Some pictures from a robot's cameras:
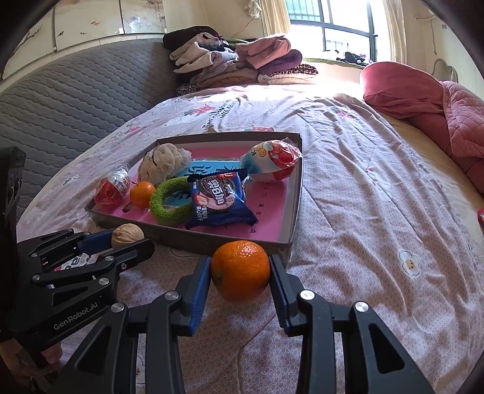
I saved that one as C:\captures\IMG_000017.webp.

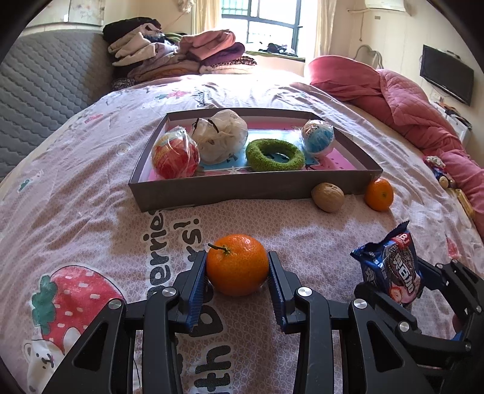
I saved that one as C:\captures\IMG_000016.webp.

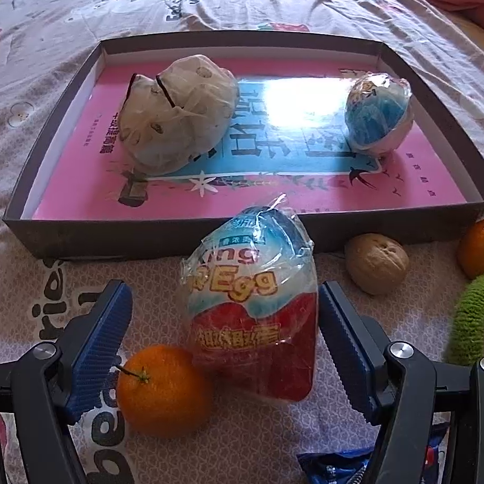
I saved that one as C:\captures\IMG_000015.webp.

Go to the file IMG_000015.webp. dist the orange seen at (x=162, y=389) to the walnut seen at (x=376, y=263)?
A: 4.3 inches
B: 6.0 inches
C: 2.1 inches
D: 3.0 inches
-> A
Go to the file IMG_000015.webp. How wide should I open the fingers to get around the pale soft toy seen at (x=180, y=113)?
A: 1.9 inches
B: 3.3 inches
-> B
